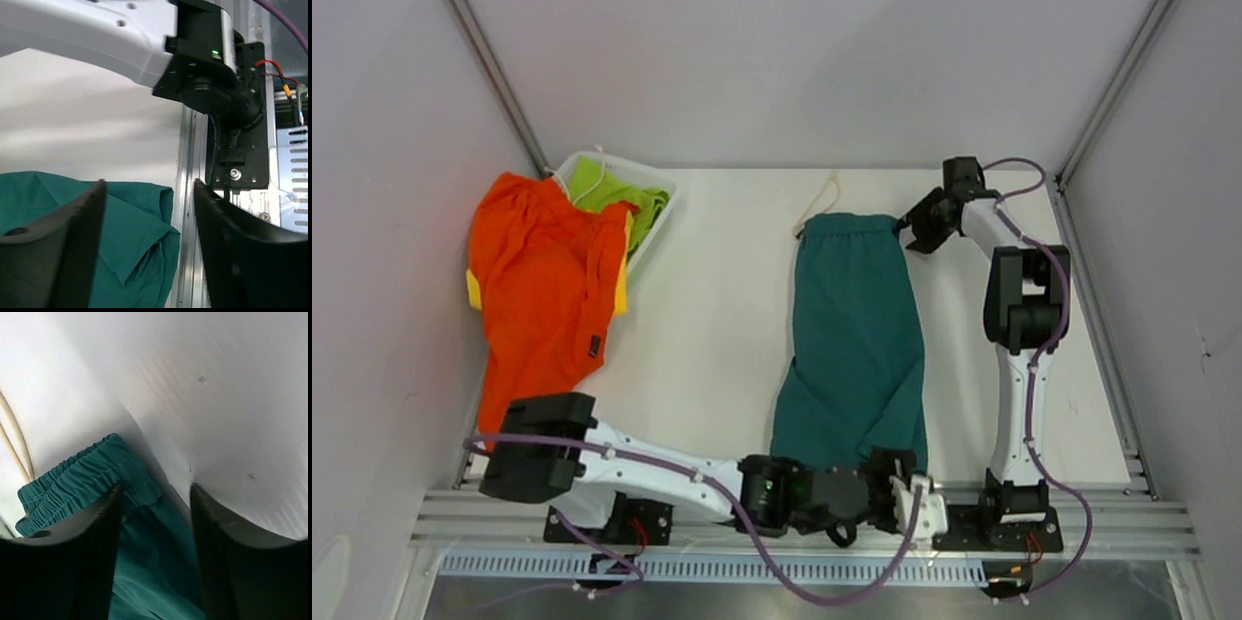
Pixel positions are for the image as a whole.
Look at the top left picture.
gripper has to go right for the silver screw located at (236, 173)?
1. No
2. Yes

2

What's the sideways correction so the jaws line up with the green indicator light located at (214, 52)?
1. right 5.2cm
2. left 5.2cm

1

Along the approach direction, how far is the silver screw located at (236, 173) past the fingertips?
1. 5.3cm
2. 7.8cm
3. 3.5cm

2

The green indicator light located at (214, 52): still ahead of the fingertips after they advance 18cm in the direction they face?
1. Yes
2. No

2

